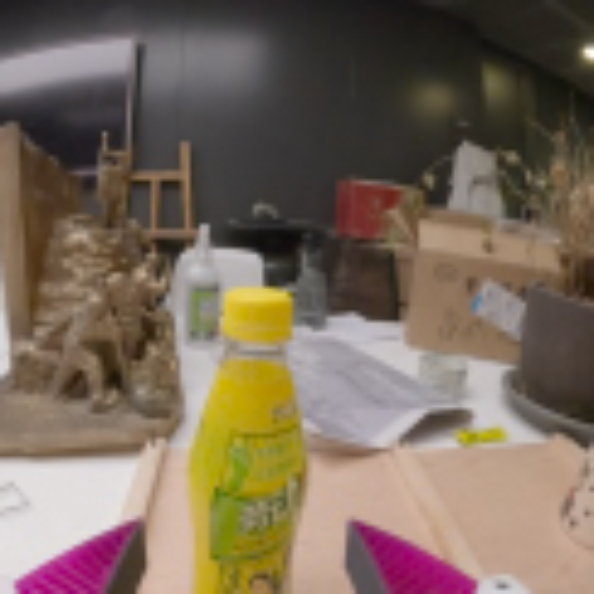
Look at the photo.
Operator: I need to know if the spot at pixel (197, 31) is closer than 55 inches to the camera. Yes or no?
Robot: no
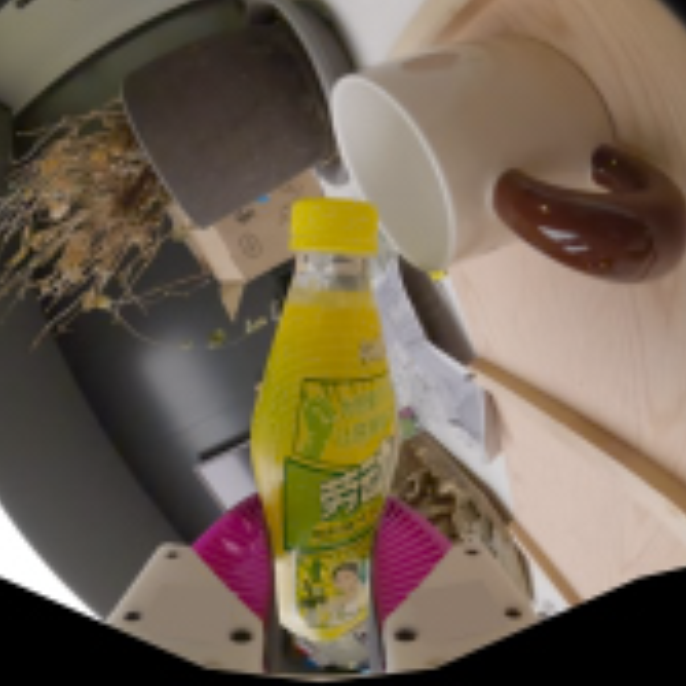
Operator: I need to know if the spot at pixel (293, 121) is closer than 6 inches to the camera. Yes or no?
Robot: no
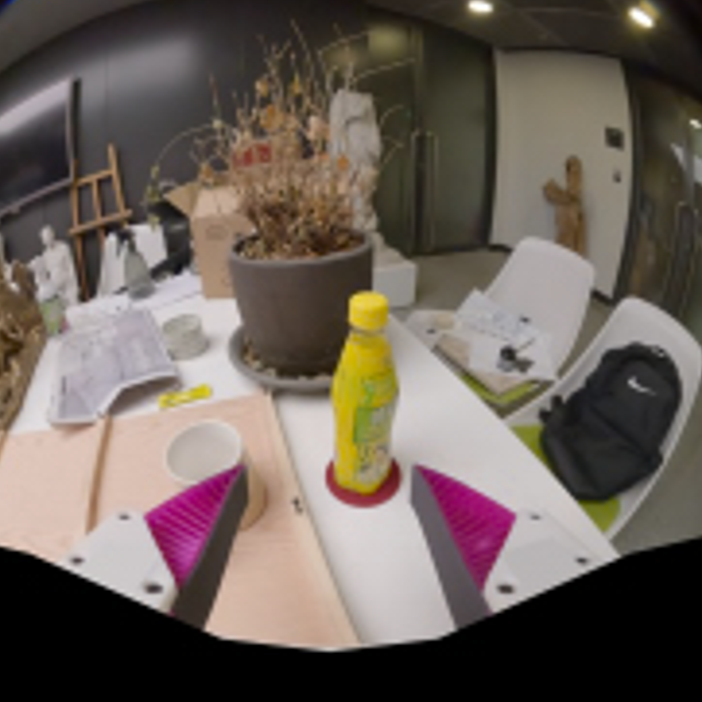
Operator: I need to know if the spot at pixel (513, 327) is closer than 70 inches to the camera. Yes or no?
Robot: yes
